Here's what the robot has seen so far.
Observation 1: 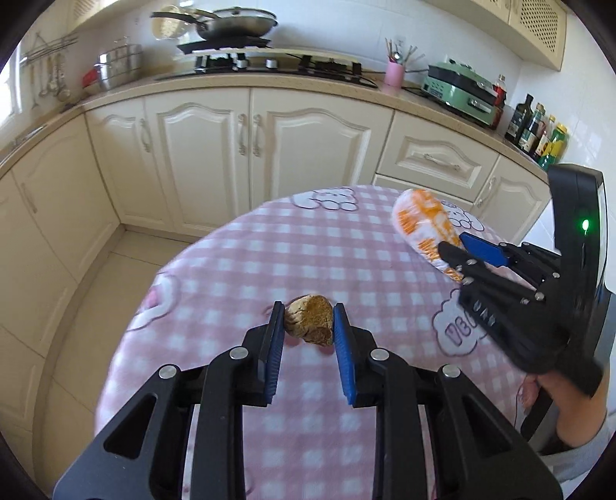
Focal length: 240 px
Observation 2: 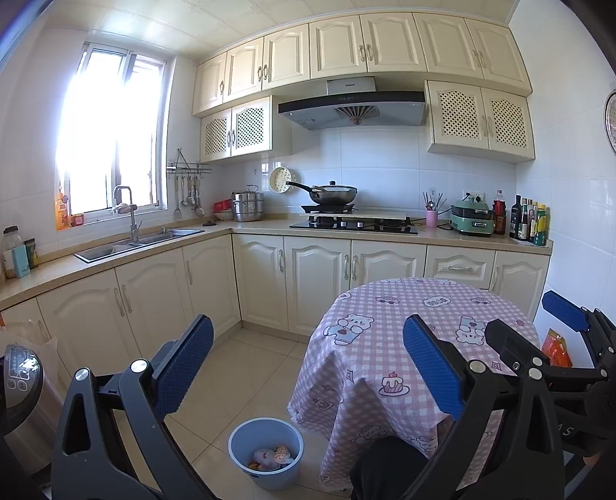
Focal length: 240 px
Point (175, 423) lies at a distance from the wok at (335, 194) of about 1612 millimeters.
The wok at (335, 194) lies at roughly 1483 millimeters from the camera.
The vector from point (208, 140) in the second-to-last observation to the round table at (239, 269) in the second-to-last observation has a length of 678 millimeters.
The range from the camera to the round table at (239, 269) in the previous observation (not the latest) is 195 millimeters.
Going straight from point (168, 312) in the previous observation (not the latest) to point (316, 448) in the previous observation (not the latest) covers 144 millimeters.
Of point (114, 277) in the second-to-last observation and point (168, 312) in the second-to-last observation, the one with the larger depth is point (114, 277) in the second-to-last observation.
